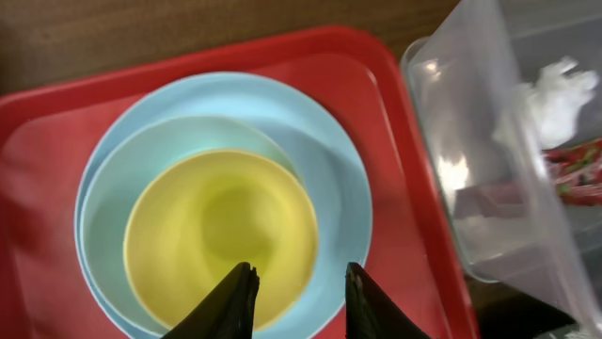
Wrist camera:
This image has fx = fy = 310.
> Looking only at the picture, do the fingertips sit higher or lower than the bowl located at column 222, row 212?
Lower.
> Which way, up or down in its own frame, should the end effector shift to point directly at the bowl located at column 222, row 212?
Down.
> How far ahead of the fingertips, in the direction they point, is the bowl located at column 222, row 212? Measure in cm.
9.0 cm.
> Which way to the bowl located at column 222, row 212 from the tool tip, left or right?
Left.
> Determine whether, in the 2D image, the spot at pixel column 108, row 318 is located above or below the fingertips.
Below.
